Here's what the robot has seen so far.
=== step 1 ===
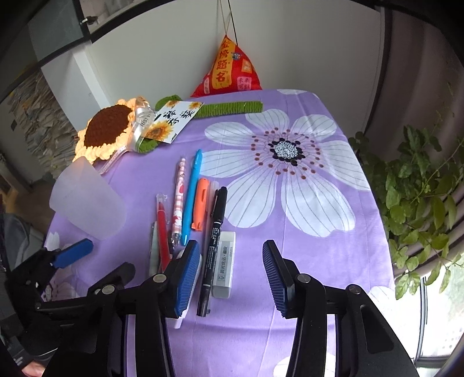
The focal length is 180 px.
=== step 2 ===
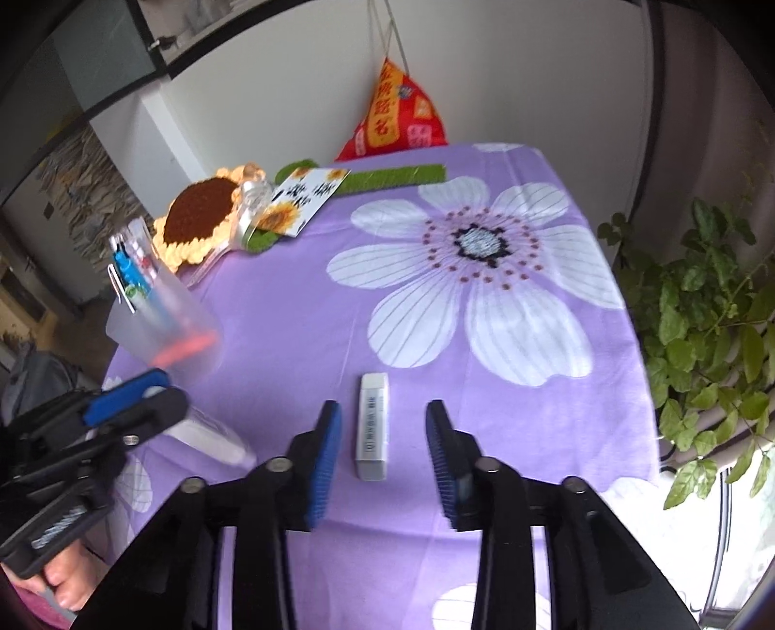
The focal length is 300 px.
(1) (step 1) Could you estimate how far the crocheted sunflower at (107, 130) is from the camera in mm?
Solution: 273
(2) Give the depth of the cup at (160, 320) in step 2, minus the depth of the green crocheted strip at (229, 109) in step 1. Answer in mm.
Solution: -124
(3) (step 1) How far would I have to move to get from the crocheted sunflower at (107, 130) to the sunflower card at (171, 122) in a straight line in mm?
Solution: 139
